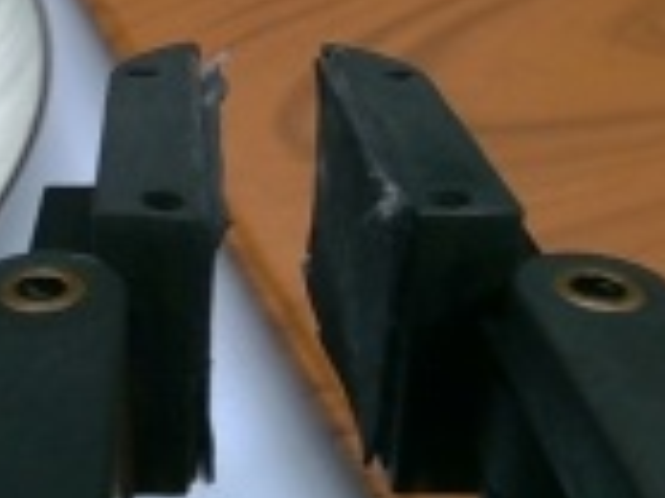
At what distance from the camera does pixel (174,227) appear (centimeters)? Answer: approx. 8.0 centimeters
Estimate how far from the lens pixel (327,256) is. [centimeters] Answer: approx. 10.4 centimeters
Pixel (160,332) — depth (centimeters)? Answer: approx. 8.3 centimeters
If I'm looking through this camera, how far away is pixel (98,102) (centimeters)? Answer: approx. 22.8 centimeters
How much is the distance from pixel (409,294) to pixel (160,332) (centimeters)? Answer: approx. 2.0 centimeters
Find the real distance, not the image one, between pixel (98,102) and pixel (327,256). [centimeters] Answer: approx. 13.9 centimeters
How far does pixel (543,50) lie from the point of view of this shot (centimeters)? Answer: approx. 25.7 centimeters
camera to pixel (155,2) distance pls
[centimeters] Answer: approx. 25.2 centimeters
